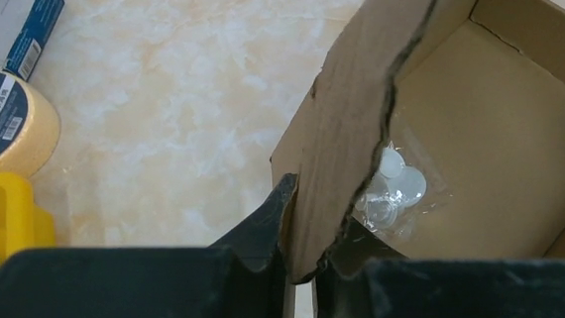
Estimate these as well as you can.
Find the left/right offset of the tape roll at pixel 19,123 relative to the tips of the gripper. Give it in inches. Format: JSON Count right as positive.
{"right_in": -9.0}
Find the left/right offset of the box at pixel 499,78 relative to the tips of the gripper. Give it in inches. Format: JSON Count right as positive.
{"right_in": 7.2}
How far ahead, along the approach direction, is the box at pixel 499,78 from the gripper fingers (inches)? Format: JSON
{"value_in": 7.5}
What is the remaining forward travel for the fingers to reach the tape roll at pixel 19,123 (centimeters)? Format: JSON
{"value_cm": 12.1}
